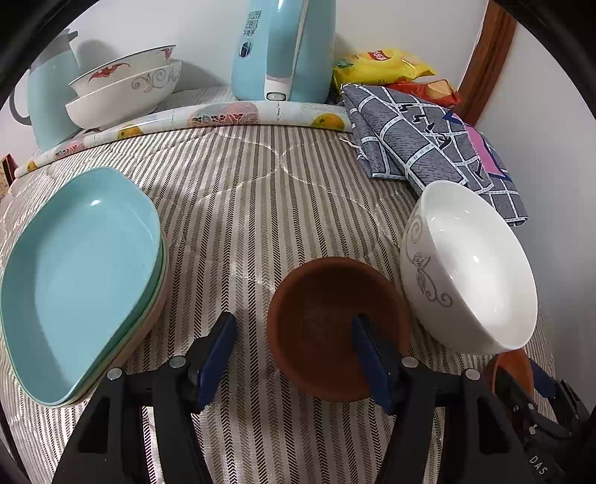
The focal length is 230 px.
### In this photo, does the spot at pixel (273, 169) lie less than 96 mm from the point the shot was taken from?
no

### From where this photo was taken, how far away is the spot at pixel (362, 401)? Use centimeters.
roughly 10.6 cm

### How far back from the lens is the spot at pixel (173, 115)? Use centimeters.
roughly 19.9 cm

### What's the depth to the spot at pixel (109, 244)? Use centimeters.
roughly 11.8 cm

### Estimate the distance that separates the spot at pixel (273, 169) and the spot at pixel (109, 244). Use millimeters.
roughly 151 mm

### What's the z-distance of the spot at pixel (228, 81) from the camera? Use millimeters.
roughly 317 mm

